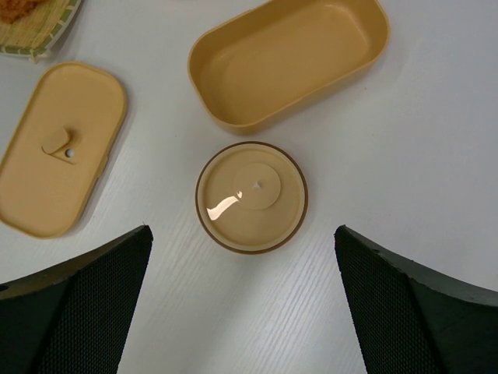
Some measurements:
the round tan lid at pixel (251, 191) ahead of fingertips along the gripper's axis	112mm
